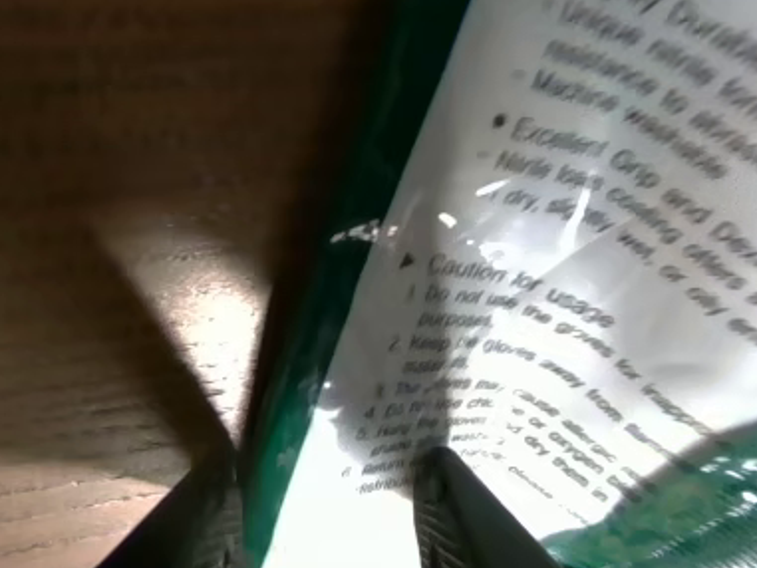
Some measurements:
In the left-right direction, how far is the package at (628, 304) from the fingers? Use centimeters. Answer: 3.9 cm right, more or less.
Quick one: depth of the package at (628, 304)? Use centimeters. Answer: Depth: 8.0 cm.
